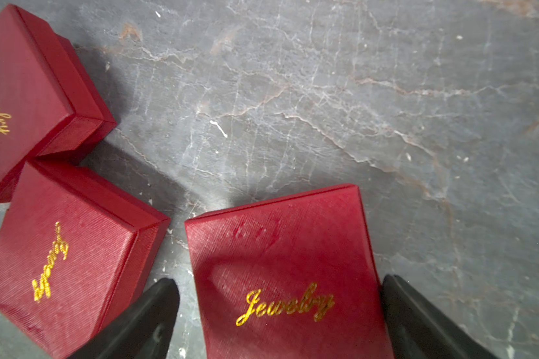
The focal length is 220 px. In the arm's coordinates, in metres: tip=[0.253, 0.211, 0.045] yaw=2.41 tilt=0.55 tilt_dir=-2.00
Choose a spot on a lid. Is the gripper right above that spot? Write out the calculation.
Lid: at (277, 246)
Where the gripper would land: (280, 287)
Offset right in the picture ~ -0.001 m
Offset up in the picture ~ 0.016 m
Picture right, in the arm's axes = (cos(yaw), sin(yaw)) = (cos(2.41), sin(2.41)) = (-0.744, 0.668)
Picture up, in the arm's axes = (-sin(yaw), cos(yaw)) = (-0.668, -0.744)
Move = offset right * picture right + offset up * picture up = -0.001 * (-0.744, 0.668) + 0.016 * (-0.668, -0.744) = (-0.010, -0.013) m
New position = tip + move = (0.253, 0.211) + (-0.010, -0.013) = (0.243, 0.198) m
Length of the move = sqrt((-0.010)**2 + (-0.013)**2) = 0.016 m
Lined up (within 0.02 m)? 0.016 < 0.02, so yes
